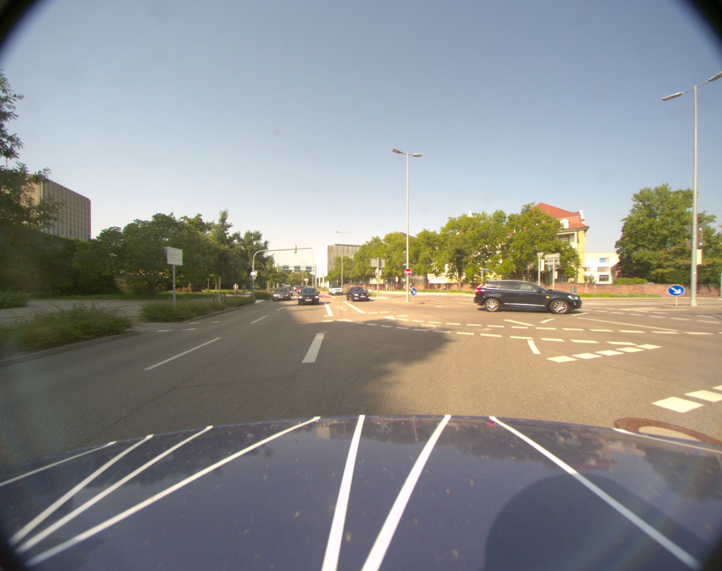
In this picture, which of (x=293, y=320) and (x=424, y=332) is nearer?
(x=424, y=332)

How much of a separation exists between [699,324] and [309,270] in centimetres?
7198

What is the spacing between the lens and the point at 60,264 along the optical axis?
75.2ft

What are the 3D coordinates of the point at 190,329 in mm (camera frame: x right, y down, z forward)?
(-7065, 1674, 10453)

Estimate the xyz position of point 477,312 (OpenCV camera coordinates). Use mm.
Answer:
(6041, 1253, 13374)

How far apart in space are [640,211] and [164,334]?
80813 millimetres

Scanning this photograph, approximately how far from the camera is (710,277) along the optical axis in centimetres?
4672

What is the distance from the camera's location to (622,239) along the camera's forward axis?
218 feet

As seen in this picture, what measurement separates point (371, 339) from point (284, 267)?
227 ft

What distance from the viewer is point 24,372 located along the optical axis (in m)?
5.21

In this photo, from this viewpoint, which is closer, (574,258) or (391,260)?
(574,258)

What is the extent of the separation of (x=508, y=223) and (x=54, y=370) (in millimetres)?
67156

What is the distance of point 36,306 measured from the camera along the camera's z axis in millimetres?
16237

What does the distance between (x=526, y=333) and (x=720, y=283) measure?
2447 inches

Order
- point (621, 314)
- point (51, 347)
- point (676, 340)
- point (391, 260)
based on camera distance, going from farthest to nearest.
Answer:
1. point (391, 260)
2. point (621, 314)
3. point (676, 340)
4. point (51, 347)

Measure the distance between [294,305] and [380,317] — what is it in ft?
35.0

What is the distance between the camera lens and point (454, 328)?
30.7ft

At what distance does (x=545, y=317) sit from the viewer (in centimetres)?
1160

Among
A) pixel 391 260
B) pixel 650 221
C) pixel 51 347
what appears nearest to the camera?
pixel 51 347

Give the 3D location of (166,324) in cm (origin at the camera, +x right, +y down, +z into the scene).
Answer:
(-863, 157, 1117)

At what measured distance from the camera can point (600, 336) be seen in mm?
7562

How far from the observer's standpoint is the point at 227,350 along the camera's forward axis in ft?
22.2
